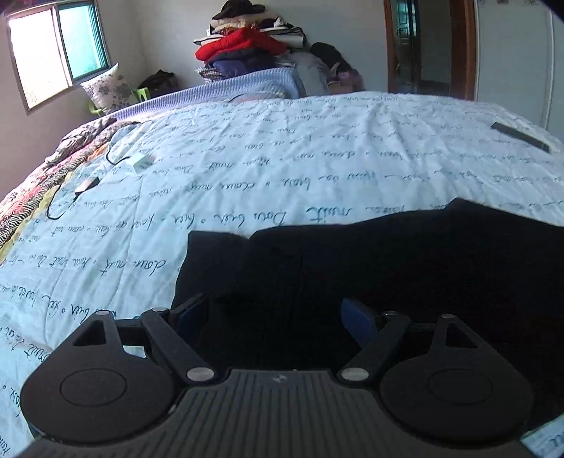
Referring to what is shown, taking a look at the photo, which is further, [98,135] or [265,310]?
[98,135]

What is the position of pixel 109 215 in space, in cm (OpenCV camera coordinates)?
(-24.8, -2.9, 32.9)

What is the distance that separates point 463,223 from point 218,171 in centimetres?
31.8

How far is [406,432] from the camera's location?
0.129ft

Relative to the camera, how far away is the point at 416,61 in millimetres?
2974

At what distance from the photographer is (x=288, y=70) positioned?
103.4 cm

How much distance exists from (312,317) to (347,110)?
48.8cm

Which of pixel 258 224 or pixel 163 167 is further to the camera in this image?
pixel 163 167

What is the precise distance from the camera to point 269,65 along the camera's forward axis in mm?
1683

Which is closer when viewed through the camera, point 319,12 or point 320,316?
point 320,316

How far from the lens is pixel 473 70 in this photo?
1.041m

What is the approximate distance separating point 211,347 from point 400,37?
488.1 cm

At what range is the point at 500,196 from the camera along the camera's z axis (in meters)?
0.242

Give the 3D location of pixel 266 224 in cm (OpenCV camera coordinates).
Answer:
(-1.1, -1.1, 25.6)

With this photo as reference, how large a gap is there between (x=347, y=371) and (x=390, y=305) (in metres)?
0.120

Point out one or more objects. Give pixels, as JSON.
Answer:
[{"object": "patterned blanket", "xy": [32, 197]}, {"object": "black cable", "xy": [109, 160]}]

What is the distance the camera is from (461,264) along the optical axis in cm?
17.8

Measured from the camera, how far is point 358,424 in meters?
0.043
